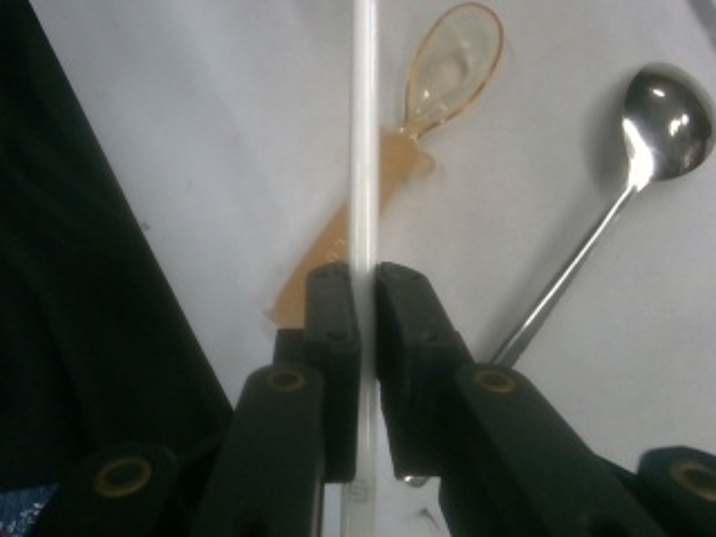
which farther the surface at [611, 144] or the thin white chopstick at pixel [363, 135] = the surface at [611, 144]
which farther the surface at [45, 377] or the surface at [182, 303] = the surface at [45, 377]
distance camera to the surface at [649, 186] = 7.4 inches
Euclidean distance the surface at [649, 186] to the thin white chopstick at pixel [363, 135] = 5.7 inches
